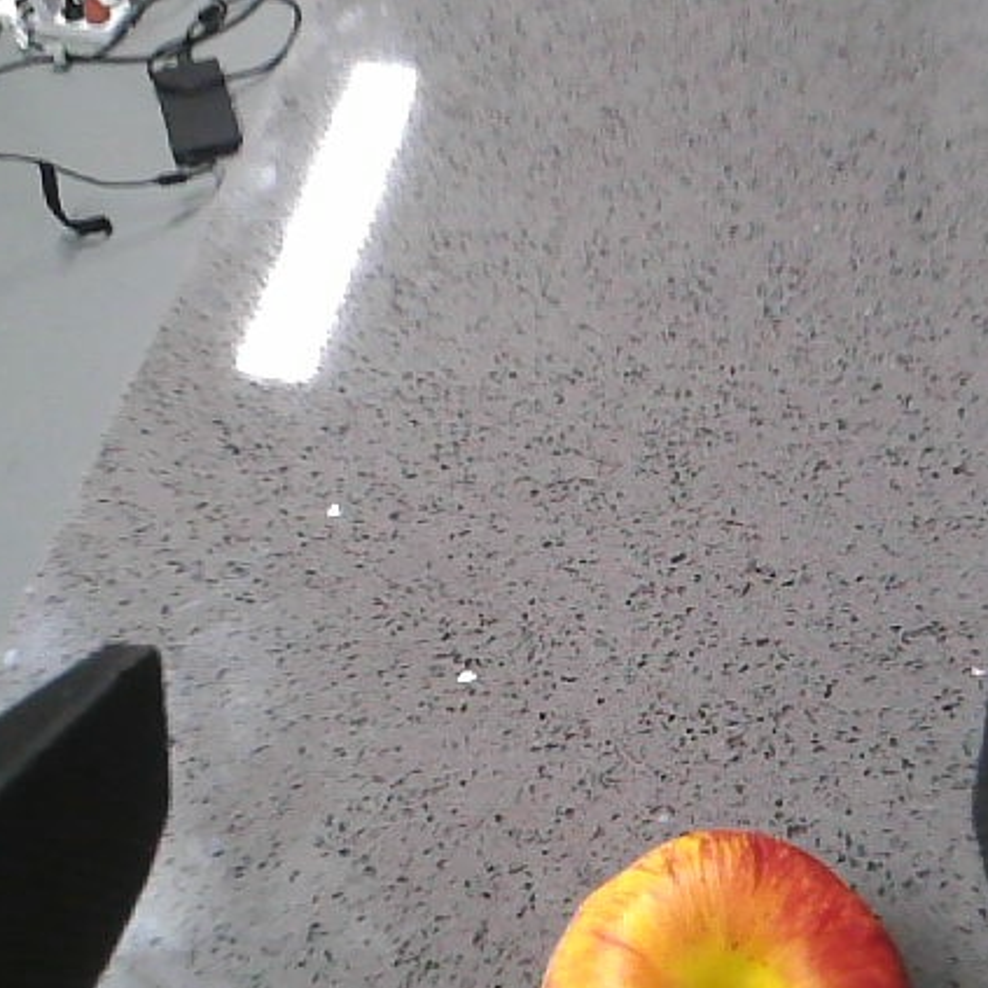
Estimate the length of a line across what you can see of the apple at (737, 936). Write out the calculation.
Physical size ≈ 6.3 cm
Edge pixels: (561, 936), (888, 936)
Size in pixels = 888 - 561 = 327 px
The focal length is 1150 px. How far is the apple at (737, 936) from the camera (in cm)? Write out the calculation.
Distance = focal length * physical size / size in pixels = 1150 * 6.3 / 327 = 22.2 cm
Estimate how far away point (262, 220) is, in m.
0.444
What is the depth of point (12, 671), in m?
0.331
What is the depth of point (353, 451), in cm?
37.2
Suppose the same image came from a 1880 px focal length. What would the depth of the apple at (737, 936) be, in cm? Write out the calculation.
Distance = focal length * physical size / size in pixels = 1880 * 6.3 / 327 = 36.2 cm
